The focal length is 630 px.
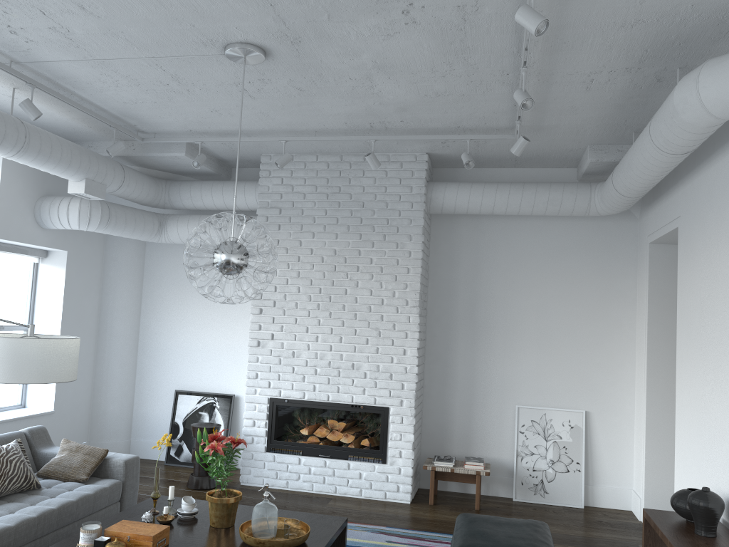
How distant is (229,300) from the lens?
3662 millimetres

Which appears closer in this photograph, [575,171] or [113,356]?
[575,171]

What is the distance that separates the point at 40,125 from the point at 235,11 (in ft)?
10.6

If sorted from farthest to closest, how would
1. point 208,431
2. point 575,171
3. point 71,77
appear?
point 575,171 → point 208,431 → point 71,77

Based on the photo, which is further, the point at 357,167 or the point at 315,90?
the point at 357,167

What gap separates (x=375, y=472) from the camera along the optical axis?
578 centimetres

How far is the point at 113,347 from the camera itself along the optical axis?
22.4 ft

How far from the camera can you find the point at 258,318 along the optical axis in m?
6.12

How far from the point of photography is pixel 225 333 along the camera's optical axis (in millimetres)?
6818

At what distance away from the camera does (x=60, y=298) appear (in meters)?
6.26

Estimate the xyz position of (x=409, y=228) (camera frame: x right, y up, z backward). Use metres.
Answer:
(0.42, 0.42, -5.90)

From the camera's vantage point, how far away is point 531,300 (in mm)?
6188

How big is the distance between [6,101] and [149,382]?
3233 millimetres

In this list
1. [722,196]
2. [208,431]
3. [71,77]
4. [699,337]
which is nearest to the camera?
[722,196]

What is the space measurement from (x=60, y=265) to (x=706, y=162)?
572 centimetres

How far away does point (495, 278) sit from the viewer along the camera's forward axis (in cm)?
628

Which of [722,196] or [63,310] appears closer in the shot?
[722,196]

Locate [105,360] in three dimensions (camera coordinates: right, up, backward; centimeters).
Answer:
(-279, -93, -679)

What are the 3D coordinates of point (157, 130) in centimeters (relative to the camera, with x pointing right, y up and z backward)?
(-186, 128, -567)

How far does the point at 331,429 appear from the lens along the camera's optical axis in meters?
5.90

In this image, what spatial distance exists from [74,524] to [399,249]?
11.2 ft

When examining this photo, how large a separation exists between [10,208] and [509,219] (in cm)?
462

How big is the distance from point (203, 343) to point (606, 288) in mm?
4193
